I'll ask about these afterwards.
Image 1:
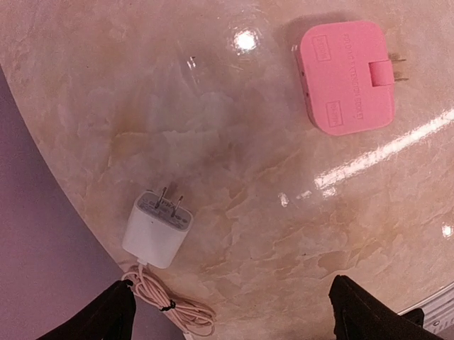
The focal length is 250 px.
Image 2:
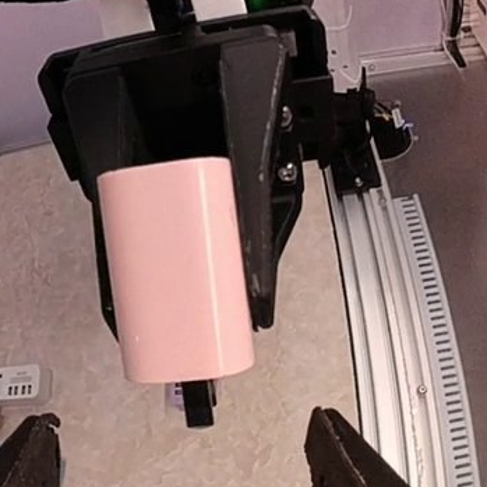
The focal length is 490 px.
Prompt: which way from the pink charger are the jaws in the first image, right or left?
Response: left

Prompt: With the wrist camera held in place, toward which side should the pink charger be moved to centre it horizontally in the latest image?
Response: right

